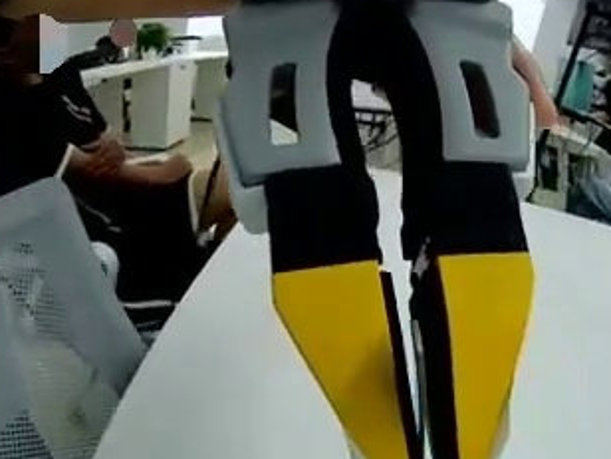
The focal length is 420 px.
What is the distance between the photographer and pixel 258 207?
0.092 metres

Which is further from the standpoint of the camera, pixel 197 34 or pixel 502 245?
pixel 197 34

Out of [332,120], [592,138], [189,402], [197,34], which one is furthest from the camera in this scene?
[197,34]

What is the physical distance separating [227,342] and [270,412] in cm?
8.3

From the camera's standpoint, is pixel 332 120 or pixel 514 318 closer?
pixel 514 318

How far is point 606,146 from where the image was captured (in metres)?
1.865

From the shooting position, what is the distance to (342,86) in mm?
105

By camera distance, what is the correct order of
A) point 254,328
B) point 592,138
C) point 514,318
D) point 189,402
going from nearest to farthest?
point 514,318 → point 189,402 → point 254,328 → point 592,138

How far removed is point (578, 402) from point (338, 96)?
34.3cm

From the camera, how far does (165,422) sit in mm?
266

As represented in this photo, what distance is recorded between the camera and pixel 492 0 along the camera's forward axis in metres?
0.109

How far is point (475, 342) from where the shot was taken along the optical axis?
0.073 m

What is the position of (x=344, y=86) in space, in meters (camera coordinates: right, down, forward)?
(0.008, -0.037, 0.106)

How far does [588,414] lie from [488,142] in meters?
0.321

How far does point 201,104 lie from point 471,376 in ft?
13.546

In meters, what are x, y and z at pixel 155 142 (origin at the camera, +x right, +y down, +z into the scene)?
(-1.283, -0.753, 3.320)

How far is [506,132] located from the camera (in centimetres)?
9.0

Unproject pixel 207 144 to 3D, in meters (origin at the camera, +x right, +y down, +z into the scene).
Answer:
(-0.842, -0.716, 3.398)

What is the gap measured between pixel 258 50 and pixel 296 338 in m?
0.075

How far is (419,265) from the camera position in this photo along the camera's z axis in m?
0.090

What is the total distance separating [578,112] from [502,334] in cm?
195.9

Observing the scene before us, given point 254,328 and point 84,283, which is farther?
point 254,328

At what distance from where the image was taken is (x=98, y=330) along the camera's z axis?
0.982ft
